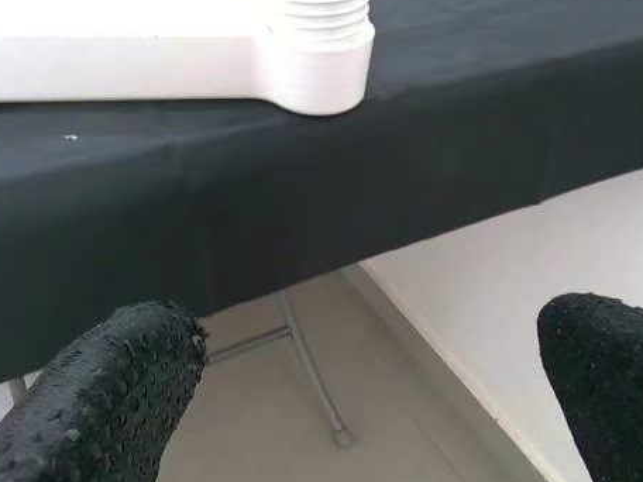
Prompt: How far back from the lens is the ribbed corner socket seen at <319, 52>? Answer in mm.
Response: About 300 millimetres.

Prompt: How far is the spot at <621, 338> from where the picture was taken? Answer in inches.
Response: About 3.1 inches.

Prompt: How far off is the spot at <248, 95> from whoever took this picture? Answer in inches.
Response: About 12.5 inches.

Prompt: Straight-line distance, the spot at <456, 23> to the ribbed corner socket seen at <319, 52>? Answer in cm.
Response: About 15.1 centimetres.

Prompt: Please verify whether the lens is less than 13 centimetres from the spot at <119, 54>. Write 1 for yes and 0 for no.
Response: 0

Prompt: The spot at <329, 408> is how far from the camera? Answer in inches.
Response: About 38.0 inches.

